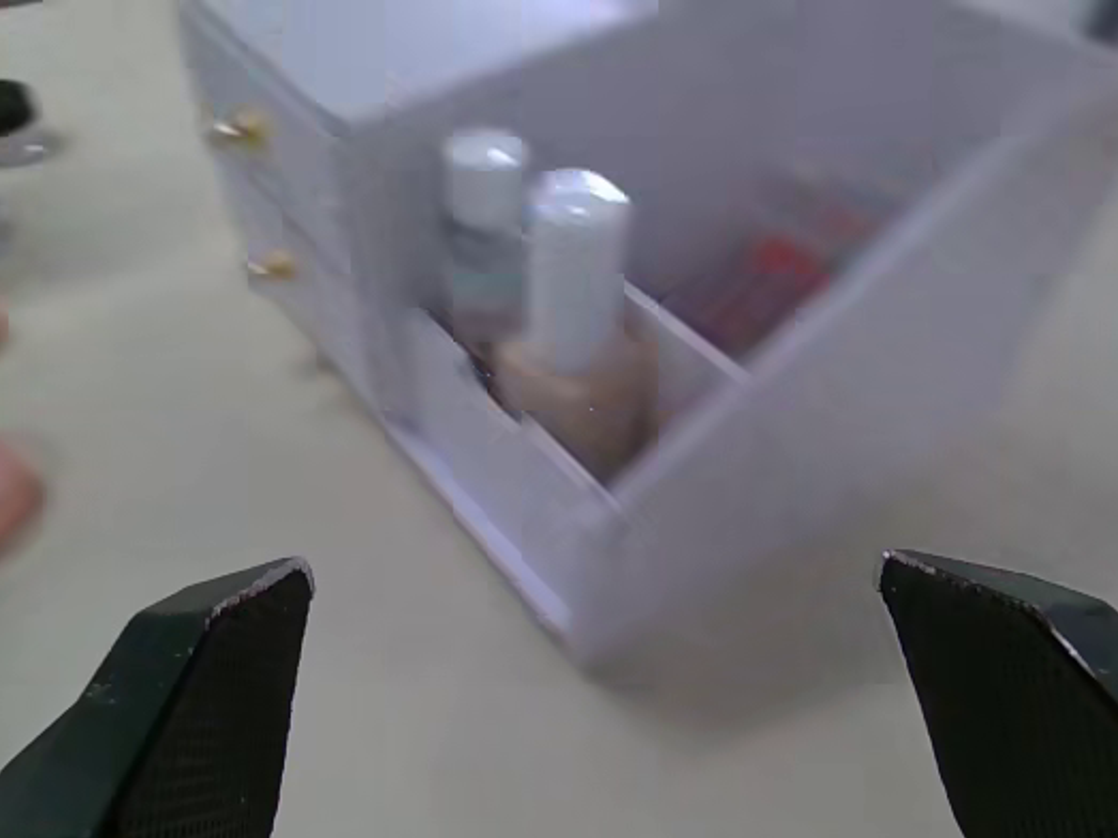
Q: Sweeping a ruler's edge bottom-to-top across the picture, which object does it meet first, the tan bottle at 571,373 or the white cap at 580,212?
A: the tan bottle
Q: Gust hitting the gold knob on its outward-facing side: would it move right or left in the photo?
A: right
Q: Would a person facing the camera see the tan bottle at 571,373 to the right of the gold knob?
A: no
